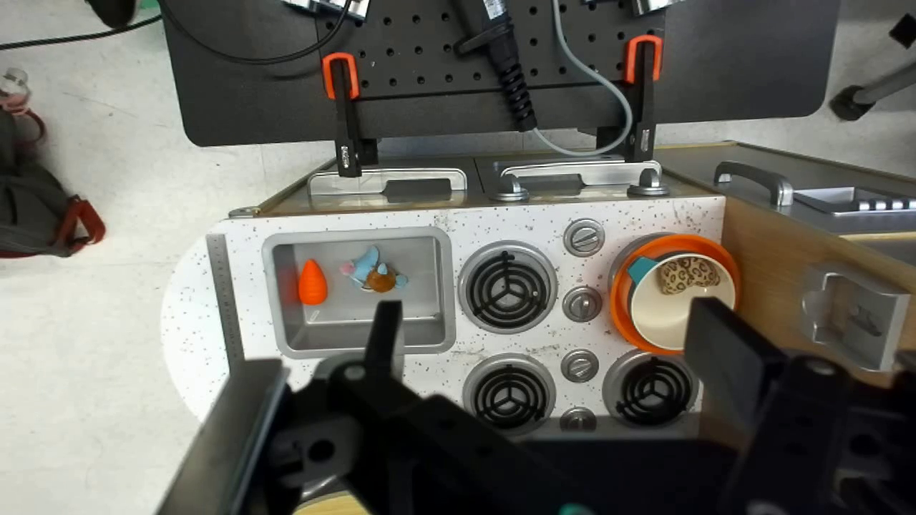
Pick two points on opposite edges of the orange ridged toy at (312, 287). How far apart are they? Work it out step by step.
Actual size ≈ 7.4 cm
Edge pixels: (312, 259), (312, 305)
Size in pixels = 305 - 259 = 46 px
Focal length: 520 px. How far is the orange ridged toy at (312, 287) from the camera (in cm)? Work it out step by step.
Depth = focal length · actual size / size in pixels = 520 · 7.4 / 46 = 83.7 cm
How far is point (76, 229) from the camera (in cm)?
128.3
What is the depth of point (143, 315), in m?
1.406
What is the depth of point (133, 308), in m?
1.400
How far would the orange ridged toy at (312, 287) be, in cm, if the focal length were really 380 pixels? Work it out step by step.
Depth = focal length · actual size / size in pixels = 380 · 7.4 / 46 = 61.1 cm
